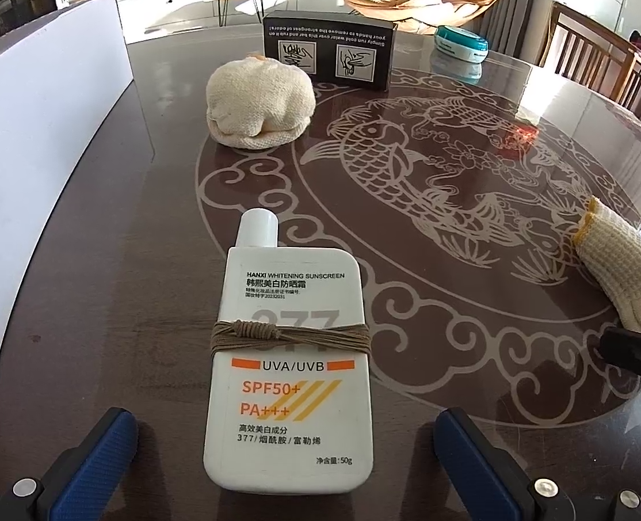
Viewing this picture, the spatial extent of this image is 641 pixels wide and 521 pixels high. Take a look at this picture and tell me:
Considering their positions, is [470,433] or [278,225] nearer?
[470,433]

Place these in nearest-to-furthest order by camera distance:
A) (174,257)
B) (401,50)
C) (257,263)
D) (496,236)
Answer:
1. (257,263)
2. (174,257)
3. (496,236)
4. (401,50)

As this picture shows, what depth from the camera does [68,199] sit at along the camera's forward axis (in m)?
0.173

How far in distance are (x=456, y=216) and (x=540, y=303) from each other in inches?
2.45

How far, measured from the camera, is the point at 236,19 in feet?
6.867

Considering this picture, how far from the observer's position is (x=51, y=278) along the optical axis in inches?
5.39

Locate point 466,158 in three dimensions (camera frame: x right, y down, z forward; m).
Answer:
(0.098, -0.070, 0.218)

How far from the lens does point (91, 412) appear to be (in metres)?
0.101

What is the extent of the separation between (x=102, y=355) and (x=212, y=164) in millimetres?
121

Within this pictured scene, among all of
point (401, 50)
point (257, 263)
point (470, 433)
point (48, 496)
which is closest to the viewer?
point (48, 496)

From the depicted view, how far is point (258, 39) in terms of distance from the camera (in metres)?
0.367

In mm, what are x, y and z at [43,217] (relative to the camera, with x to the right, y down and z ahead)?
(-154, -31, 155)

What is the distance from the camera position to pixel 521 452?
0.104 meters

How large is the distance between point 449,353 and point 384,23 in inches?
9.76

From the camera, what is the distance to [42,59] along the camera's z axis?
5.31 inches

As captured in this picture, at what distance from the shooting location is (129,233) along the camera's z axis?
0.514ft

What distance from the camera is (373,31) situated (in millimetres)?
231

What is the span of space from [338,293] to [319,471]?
57 millimetres

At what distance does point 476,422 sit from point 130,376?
0.427 feet

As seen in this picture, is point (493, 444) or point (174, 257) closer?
point (493, 444)

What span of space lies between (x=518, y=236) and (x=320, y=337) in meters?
0.136

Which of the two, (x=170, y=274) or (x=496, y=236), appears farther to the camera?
(x=496, y=236)

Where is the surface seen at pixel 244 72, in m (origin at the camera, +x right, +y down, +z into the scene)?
(-0.039, -0.107, 0.177)
